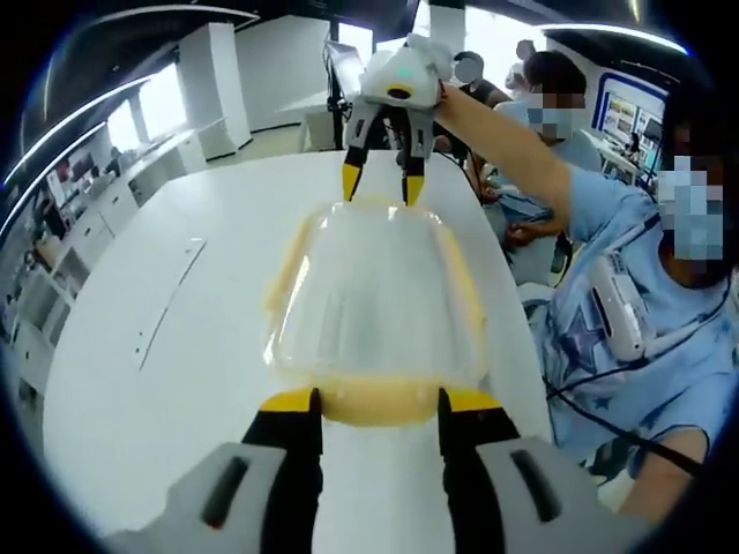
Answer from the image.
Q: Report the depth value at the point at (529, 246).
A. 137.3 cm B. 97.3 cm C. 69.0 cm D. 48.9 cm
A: C
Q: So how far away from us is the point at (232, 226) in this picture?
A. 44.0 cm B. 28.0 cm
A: A
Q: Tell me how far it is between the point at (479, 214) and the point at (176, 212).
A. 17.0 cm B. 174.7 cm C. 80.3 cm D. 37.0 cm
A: C
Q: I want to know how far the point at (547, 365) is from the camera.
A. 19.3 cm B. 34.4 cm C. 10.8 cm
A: B
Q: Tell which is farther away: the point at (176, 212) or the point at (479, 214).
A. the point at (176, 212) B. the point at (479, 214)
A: A
